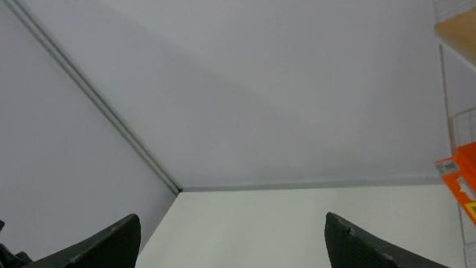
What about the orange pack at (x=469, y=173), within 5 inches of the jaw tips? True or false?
False
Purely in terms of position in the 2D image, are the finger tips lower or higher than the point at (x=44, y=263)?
Higher
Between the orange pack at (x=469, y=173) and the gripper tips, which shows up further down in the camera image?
The gripper tips
